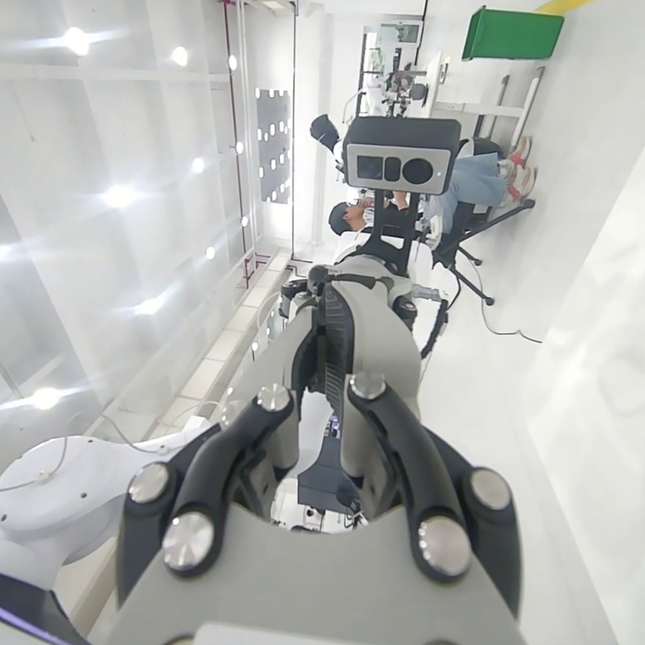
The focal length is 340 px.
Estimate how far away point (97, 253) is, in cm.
367.5
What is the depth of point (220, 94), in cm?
527.0
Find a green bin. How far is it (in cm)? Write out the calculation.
Position in the image: (496, 33)
Opposite edges: (467, 33), (555, 43)
Size in the image = √((555 - 467)² + (43 - 33)²) = 89 px
True size ≈ 49.5 cm
Depth = focal length · true size / size in the image = 340 · 49.5 / 89 = 189.1 cm
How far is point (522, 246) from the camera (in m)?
1.923
